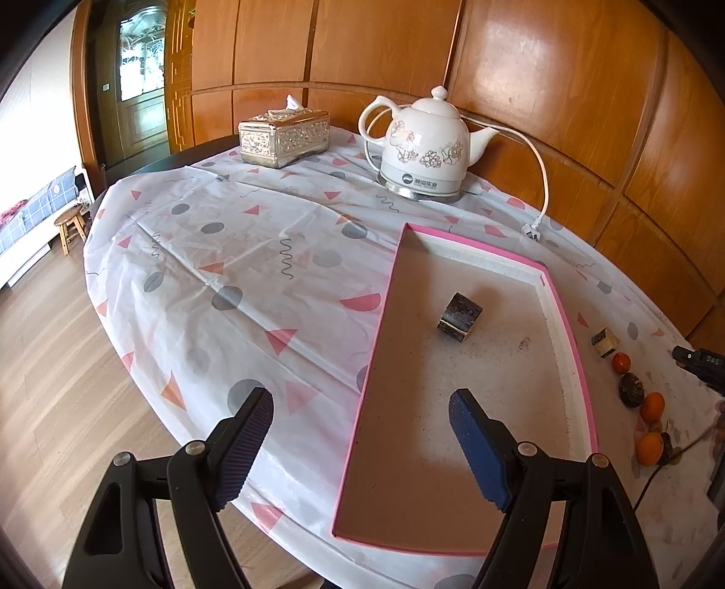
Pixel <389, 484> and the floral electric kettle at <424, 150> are 16 inches apart.
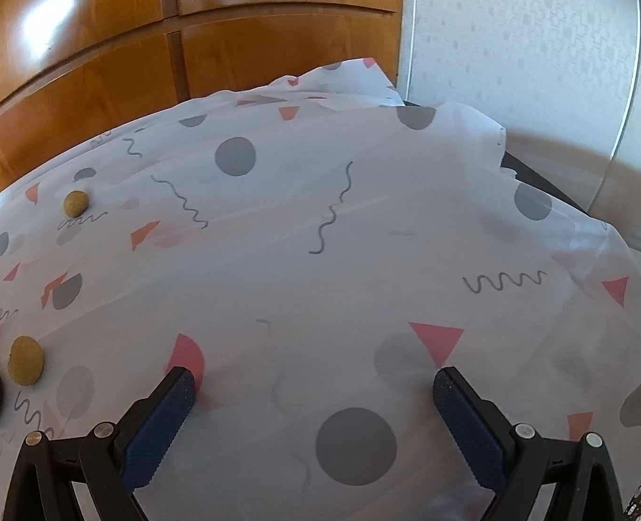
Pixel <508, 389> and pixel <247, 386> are 5 inches apart.
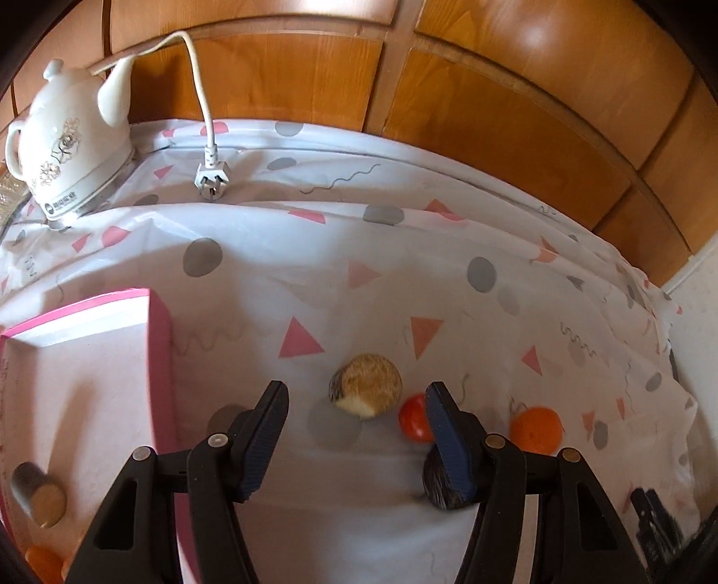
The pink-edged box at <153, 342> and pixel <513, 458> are 6 inches apart.
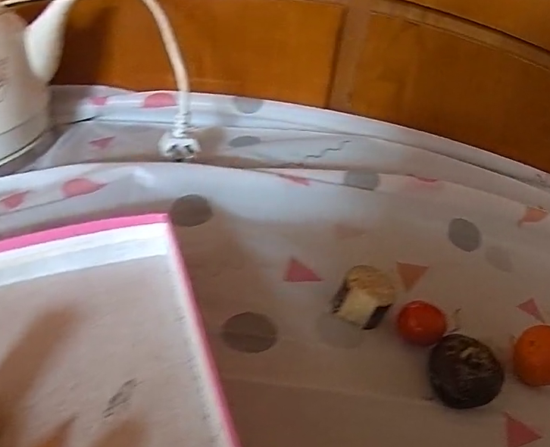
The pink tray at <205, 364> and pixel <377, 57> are 15 inches apart.
